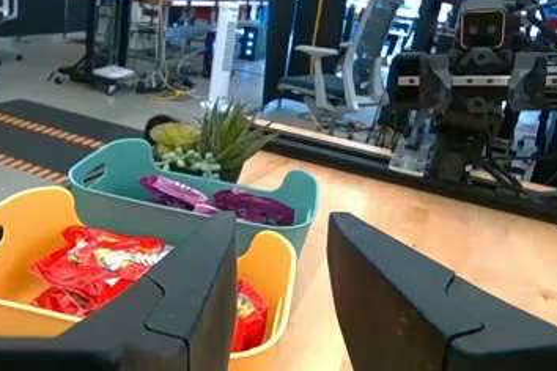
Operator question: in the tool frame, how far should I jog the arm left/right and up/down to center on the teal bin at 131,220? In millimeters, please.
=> 97 left, 129 down
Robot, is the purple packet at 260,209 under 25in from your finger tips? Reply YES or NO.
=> YES
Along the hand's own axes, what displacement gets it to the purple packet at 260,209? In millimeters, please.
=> 2 right, 150 down, 305 forward
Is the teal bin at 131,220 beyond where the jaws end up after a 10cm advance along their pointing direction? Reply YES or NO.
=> YES
